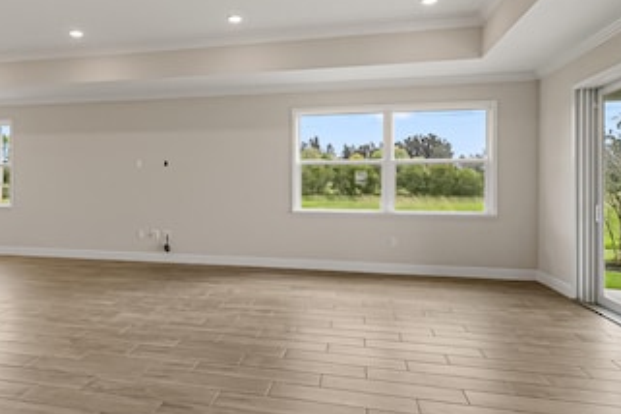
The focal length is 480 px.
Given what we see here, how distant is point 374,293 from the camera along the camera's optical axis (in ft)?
17.4

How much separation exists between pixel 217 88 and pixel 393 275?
3.40 meters

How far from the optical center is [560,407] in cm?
273

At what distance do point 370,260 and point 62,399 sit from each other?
463 centimetres

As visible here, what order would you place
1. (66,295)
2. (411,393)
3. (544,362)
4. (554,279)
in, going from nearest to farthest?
(411,393) → (544,362) → (66,295) → (554,279)

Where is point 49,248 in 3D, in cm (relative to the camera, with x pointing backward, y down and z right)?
(-704, 64, -416)

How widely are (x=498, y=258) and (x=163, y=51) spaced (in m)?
4.92

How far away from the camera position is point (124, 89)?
641 cm

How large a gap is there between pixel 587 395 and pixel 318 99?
15.0 ft

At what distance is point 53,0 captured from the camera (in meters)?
4.20

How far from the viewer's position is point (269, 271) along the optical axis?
6.42 meters

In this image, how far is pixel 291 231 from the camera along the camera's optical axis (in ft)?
21.8

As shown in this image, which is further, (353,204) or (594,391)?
(353,204)

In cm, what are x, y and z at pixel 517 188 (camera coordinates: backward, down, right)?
(-630, -26, 244)

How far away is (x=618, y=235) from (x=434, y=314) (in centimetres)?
180

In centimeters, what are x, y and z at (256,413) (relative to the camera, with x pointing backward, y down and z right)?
(-242, 101, -29)

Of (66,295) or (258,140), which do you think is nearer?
(66,295)

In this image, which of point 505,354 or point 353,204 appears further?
point 353,204

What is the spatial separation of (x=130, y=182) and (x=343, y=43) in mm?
3691

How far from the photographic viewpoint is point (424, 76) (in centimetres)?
610

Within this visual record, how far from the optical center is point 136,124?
679cm

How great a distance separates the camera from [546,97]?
19.6ft

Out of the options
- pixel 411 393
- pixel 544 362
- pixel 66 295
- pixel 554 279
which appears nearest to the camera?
pixel 411 393
